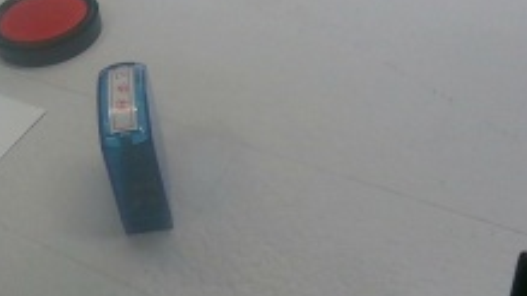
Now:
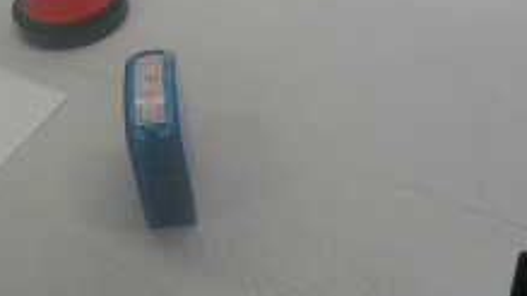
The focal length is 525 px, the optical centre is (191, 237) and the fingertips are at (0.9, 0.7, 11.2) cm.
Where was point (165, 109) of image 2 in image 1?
[137, 117]
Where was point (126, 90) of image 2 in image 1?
[99, 100]
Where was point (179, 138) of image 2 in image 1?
[151, 144]
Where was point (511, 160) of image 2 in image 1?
[470, 158]
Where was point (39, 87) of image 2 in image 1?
[16, 103]
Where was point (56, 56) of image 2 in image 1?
[32, 73]
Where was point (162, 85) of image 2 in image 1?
[134, 95]
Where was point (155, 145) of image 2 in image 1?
[128, 152]
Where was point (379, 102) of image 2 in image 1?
[343, 107]
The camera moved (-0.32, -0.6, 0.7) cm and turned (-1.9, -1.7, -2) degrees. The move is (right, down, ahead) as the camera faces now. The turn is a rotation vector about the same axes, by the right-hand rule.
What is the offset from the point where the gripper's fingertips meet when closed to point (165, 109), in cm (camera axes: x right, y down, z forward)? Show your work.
Match in image 1: (137, 117)
Lens distortion: small
Without the rotation = (137, 117) rotated by (1.9, 1.7, 2) degrees = (157, 97)
Parallax in y = 97 − 109 = -12 px
Pixels from centre = 97 − 237 = -140 px
Depth = (focal length × move down − pixels from centre × move ahead) / parallax = (525 × (-0.6) − (-140) × 0.7) / (-12) = (-315 − (-98)) / (-12) = -217 / (-12) = 18.1 cm
Right of the camera = (x − centre x) × depth / focal length = (165 − 191) × 18.1 / 525 = -0.9 cm
Down from the camera = (y − centre y) × depth / focal length = (109 − 237) × 18.1 / 525 = -4.4 cm
From the fingertips = (right, down, depth) − fingertips = (-0.9, -4.4, 18.1) − (0.9, 0.7, 11.2) = (-1.8, -5.1, 6.9) cm
Is that point where the fingertips would close? no
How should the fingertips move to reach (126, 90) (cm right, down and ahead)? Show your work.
Match in image 1: (99, 100)
Lens distortion: small
Without the rotation = (99, 100) rotated by (1.9, 1.7, 2) degrees = (119, 79)
Parallax in y = 79 − 90 = -11 px
Pixels from centre = 79 − 237 = -158 px
Depth = (focal length × move down − pixels from centre × move ahead) / parallax = (525 × (-0.6) − (-158) × 0.7) / (-11) = (-315 − (-110.6)) / (-11) = -204.4 / (-11) = 18.6 cm
Right of the camera = (x − centre x) × depth / focal length = (126 − 191) × 18.6 / 525 = -2.3 cm
Down from the camera = (y − centre y) × depth / focal length = (90 − 237) × 18.6 / 525 = -5.2 cm
From the fingertips = (right, down, depth) − fingertips = (-2.3, -5.2, 18.6) − (0.9, 0.7, 11.2) = (-3.2, -5.9, 7.4) cm
Is that point where the fingertips would close? no
